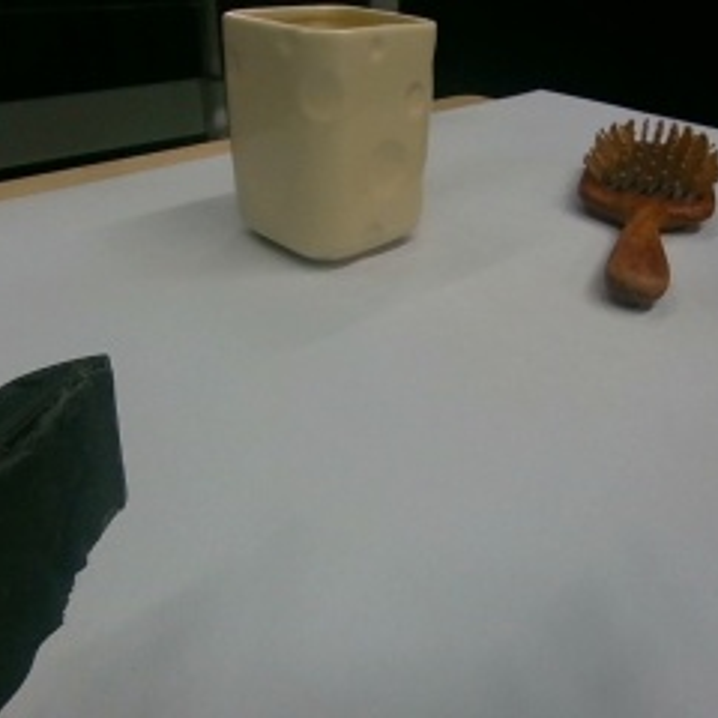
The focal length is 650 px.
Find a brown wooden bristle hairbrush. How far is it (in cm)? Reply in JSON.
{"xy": [650, 175], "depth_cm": 40.9}
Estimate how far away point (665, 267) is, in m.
0.316
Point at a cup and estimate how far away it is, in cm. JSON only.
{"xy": [330, 64], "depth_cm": 27.7}
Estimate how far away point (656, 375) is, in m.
0.266
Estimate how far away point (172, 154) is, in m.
0.540
